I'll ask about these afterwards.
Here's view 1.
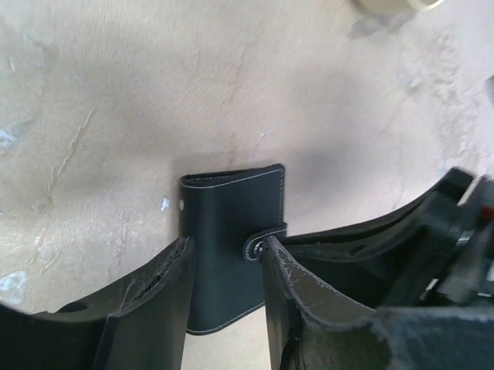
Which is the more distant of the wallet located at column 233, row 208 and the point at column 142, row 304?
The farther one is the wallet located at column 233, row 208.
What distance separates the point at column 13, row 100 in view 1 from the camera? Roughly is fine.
It's roughly 14 cm from the lens.
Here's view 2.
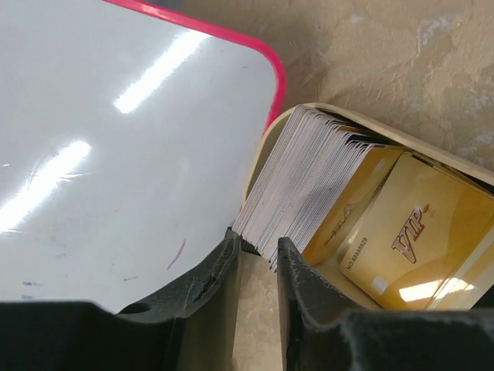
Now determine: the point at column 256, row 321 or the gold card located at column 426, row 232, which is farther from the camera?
My answer is the point at column 256, row 321.
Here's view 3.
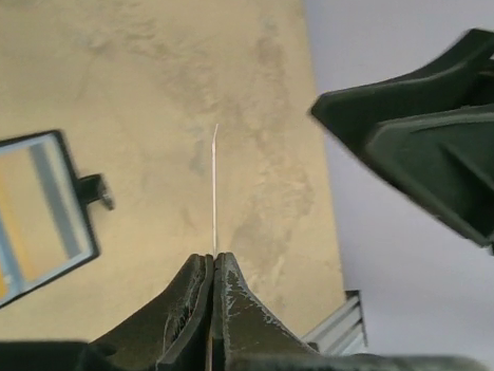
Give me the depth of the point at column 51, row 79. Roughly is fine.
The point at column 51, row 79 sits about 34 cm away.
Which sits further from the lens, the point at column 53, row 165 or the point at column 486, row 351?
The point at column 486, row 351 lies farther out.
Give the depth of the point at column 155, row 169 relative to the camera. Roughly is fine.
It's 43 cm away.
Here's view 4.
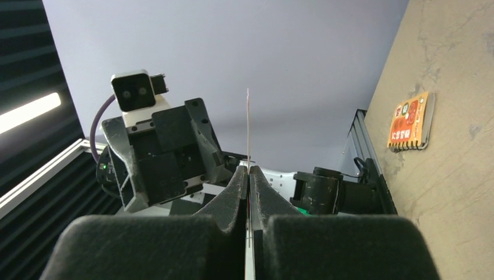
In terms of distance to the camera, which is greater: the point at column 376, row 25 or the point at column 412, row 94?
Probably the point at column 376, row 25.
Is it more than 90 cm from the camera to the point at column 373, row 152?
no
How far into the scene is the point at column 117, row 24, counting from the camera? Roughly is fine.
67 cm from the camera.
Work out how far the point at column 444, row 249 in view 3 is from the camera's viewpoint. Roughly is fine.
It's roughly 71 cm from the lens.
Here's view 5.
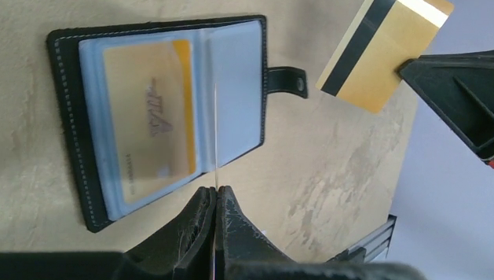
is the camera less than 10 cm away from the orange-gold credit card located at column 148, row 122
no
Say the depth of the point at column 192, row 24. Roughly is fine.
Looks like 20 cm.
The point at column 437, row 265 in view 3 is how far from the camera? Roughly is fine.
Close to 72 cm.
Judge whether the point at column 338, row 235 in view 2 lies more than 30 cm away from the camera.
no
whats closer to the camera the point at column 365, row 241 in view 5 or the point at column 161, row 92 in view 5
The point at column 161, row 92 in view 5 is closest.
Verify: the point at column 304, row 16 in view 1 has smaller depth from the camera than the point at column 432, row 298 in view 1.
no
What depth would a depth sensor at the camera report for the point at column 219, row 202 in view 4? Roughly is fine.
9 cm or so.
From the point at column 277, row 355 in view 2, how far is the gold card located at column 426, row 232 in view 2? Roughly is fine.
~17 cm
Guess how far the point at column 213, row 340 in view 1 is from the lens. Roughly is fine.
Looks like 25 cm.
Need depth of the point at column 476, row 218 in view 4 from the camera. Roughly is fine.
25 cm, roughly.
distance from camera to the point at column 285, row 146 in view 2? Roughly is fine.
17 cm or so.
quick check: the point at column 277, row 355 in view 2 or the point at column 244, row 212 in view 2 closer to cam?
The point at column 244, row 212 in view 2, I think.
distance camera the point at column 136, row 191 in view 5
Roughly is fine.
Close to 19 cm.
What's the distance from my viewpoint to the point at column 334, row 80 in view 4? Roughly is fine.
It's about 65 cm away.
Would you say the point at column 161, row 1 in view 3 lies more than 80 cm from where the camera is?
no
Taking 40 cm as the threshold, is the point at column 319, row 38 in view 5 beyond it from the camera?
no
